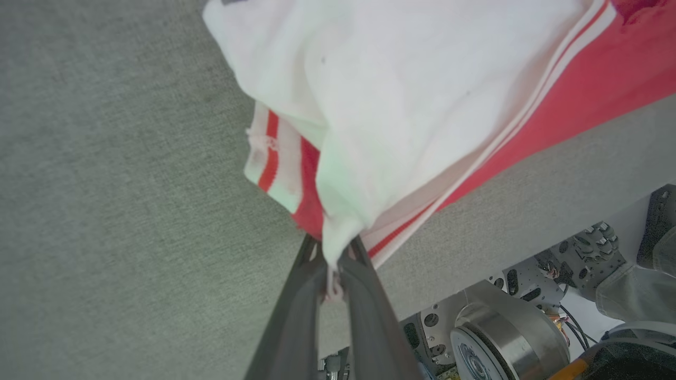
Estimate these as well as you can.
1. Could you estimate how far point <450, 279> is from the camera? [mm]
The distance between the lens and point <450, 279> is 166 mm.
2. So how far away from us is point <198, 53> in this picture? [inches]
The z-distance from the camera to point <198, 53> is 3.8 in.
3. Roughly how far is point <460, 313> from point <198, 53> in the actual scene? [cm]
The distance from point <460, 313> to point <198, 53> is 51.5 cm.
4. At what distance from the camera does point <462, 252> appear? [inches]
From where the picture was taken, point <462, 252> is about 6.4 in away.
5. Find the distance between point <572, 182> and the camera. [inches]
The estimated depth of point <572, 182> from the camera is 6.5 in.
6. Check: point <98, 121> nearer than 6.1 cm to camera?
No.
